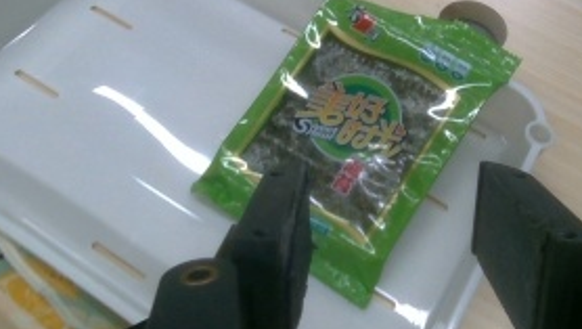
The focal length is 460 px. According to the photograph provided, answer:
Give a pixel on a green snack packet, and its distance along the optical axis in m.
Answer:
(365,133), 0.244 m

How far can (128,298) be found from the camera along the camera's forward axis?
24.1 cm

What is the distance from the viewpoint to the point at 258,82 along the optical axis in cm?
29.6

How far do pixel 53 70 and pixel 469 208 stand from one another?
10.62 inches

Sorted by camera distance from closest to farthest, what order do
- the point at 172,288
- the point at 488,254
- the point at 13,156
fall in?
1. the point at 172,288
2. the point at 488,254
3. the point at 13,156

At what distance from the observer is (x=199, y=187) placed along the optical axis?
0.26 m

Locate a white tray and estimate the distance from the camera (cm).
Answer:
(65, 80), 30.1 cm

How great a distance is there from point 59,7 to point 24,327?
0.675 feet

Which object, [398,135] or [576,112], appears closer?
[398,135]

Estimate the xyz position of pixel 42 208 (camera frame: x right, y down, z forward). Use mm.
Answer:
(-134, 24, 267)

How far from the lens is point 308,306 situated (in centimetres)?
23.7

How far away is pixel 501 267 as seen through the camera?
8.1 centimetres

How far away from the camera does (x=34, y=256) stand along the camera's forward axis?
0.26 m

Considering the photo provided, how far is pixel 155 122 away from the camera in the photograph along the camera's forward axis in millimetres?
286

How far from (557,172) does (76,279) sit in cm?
27.1

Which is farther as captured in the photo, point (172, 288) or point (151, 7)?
point (151, 7)

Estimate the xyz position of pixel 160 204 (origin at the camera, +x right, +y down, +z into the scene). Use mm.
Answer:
(-71, 22, 265)

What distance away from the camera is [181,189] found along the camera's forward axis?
26.8cm

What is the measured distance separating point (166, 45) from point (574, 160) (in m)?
0.27
